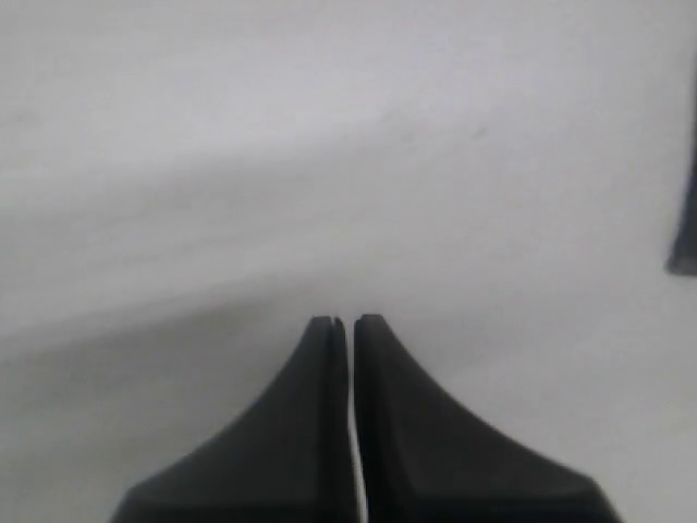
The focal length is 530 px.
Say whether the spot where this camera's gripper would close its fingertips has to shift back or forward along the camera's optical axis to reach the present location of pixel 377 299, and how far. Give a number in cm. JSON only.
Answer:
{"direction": "forward", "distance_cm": 11.2}

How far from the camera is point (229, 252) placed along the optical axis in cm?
21.7

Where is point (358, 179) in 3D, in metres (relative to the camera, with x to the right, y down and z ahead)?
(0.005, -0.024, 0.223)

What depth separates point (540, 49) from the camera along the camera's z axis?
0.23m

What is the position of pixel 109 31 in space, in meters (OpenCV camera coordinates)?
(-0.087, -0.075, 0.198)

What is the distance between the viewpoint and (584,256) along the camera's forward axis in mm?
248

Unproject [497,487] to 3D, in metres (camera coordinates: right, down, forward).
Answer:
(0.015, 0.025, 0.054)

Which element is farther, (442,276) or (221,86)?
(442,276)

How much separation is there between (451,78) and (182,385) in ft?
0.55

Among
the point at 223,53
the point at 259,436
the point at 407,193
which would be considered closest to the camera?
the point at 259,436

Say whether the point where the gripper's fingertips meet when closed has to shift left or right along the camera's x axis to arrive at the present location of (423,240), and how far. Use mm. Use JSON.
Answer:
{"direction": "right", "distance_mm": 32}

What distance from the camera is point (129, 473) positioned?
221 mm

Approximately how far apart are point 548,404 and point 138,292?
0.626ft

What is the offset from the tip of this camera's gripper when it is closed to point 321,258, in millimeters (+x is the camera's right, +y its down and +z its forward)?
(-12, -23, 105)

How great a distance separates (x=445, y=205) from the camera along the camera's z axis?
0.23 m

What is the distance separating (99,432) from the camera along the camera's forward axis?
217mm

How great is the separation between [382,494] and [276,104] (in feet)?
0.56

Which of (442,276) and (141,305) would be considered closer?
(141,305)

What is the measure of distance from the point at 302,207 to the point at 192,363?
0.256 ft

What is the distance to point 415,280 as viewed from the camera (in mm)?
234

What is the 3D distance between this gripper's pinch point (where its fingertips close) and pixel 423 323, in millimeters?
122

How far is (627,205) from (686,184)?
3.2 cm

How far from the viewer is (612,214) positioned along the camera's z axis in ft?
0.81

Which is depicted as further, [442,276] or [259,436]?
[442,276]

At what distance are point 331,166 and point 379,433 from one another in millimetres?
158

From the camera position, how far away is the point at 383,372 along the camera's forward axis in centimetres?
8.9

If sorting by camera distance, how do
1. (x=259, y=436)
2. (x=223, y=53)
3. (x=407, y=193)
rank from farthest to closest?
(x=407, y=193) → (x=223, y=53) → (x=259, y=436)
